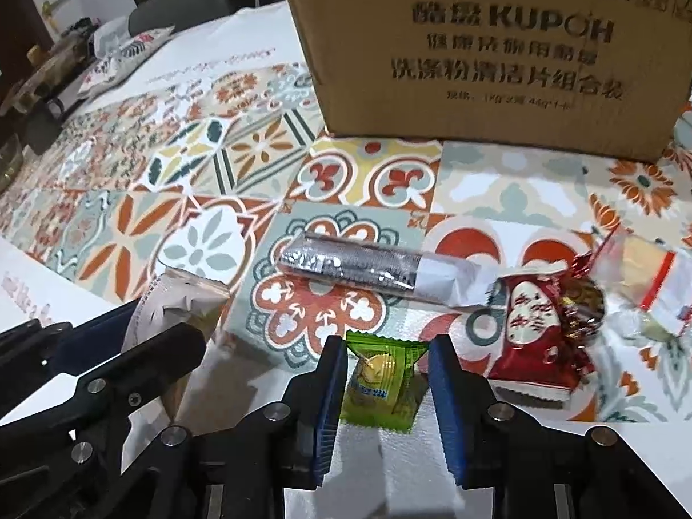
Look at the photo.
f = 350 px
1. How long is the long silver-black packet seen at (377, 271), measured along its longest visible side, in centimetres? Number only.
10.0
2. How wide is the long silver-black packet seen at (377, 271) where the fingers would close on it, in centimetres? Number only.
2.2
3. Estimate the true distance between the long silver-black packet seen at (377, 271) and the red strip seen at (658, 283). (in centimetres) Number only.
13.5
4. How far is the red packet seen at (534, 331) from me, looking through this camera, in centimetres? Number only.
12.7
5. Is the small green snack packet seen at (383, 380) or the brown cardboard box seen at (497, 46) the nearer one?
small green snack packet
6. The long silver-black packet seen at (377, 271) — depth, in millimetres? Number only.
156
